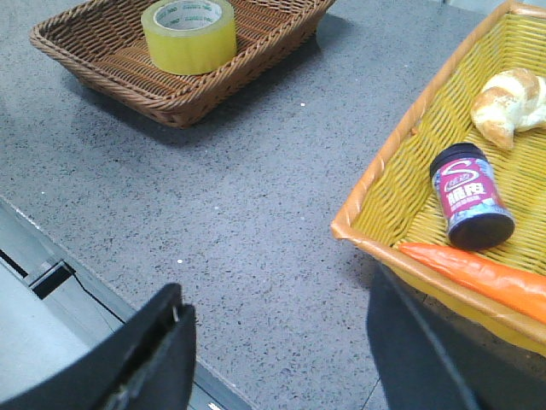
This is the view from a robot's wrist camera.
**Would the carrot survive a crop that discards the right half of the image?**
No

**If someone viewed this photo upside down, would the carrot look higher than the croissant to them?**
Yes

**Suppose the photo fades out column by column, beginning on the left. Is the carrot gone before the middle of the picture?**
No

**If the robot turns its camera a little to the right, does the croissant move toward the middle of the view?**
Yes

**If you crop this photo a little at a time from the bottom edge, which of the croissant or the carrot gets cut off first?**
The carrot

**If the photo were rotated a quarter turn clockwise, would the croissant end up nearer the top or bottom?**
Bottom

